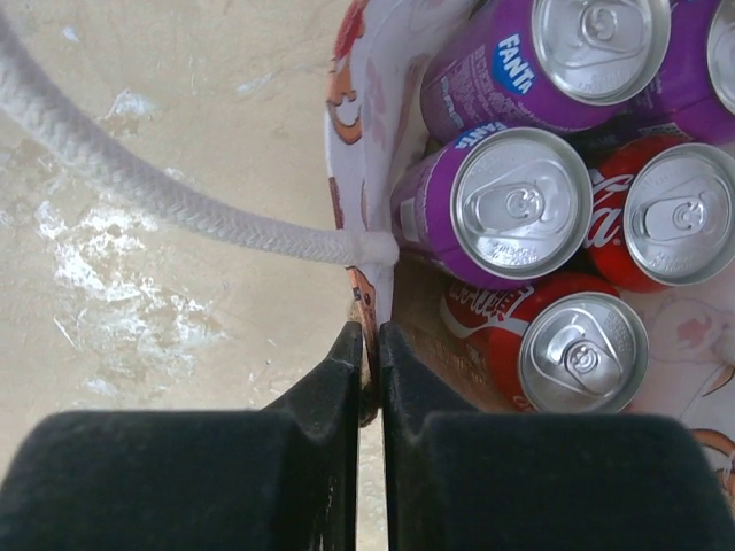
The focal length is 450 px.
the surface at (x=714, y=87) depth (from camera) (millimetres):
160
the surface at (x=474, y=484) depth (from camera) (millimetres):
31
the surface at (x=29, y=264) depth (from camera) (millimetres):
262
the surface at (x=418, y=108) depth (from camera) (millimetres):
242
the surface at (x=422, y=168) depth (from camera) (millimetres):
192
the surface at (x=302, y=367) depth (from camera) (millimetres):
286
